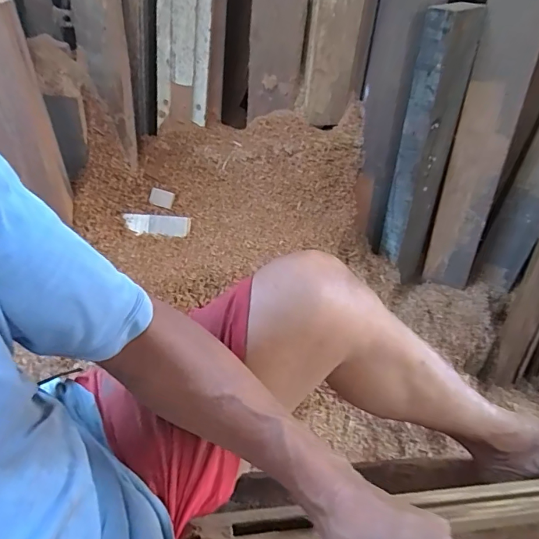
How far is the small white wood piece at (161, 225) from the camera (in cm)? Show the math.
Edges: (125, 223), (190, 227)
True size ≈ 14.0 cm
Size in pixels = √((190 - 125)² + (227 - 223)²) = 65 px
Focal length ≈ 440 px
Depth = focal length · true size / size in pixels = 440 · 14.0 / 65 = 94.8 cm
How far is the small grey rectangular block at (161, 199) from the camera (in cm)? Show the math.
Edges: (149, 194), (173, 202)
True size ≈ 5.4 cm
Size in pixels = √((173 - 149)² + (202 - 194)²) = 25 px
Depth = focal length · true size / size in pixels = 440 · 5.4 / 25 = 95.0 cm
